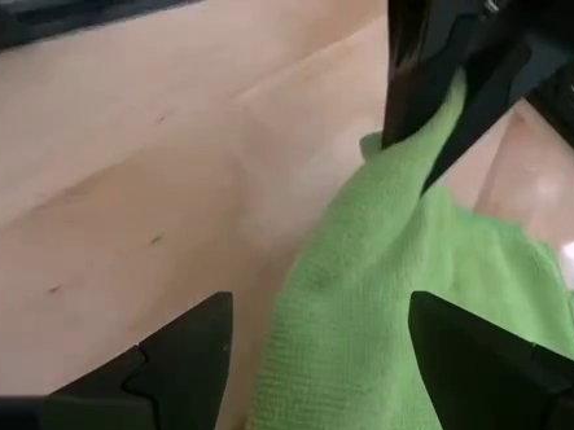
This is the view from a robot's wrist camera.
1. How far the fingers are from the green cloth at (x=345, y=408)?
3.7 cm
